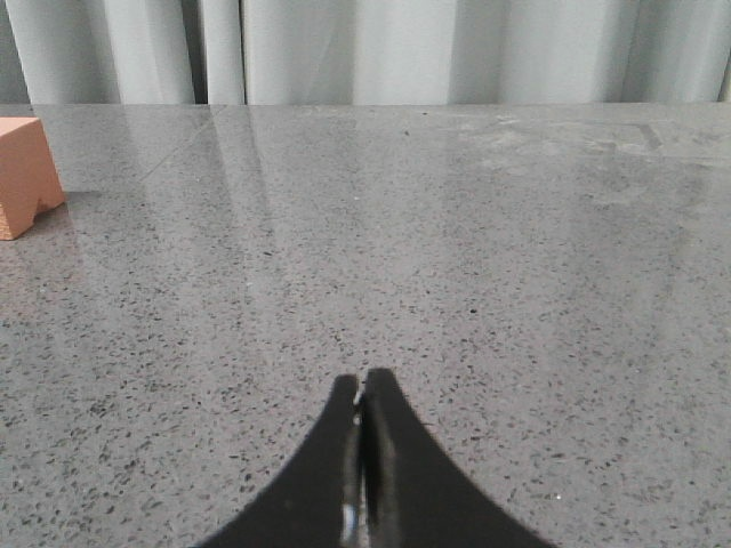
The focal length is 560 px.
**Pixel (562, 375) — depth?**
23.2 cm.

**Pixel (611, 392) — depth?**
22.4 cm.

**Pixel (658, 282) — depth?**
29.5 cm.

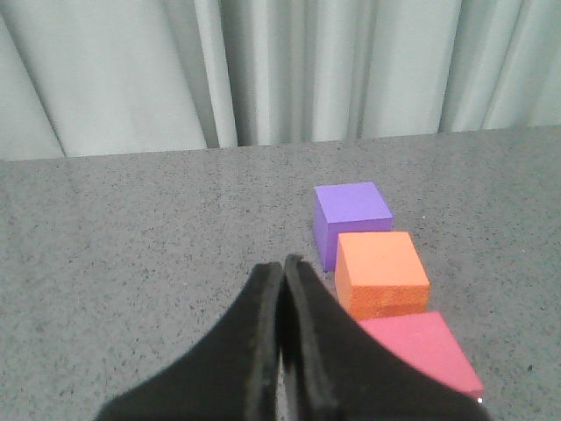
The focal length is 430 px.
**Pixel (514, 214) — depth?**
48.4 cm.

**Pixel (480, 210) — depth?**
49.1 cm.

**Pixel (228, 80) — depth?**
59.5 cm.

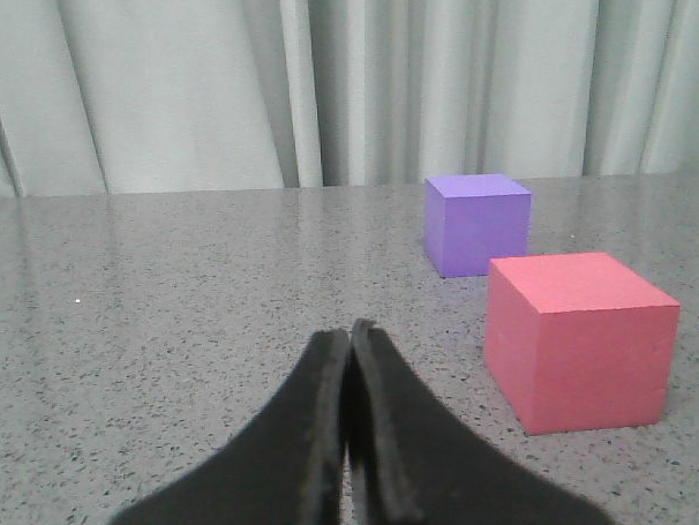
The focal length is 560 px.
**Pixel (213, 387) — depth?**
28.8 cm.

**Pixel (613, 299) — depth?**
23.7 cm.

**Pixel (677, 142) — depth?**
67.0 cm.

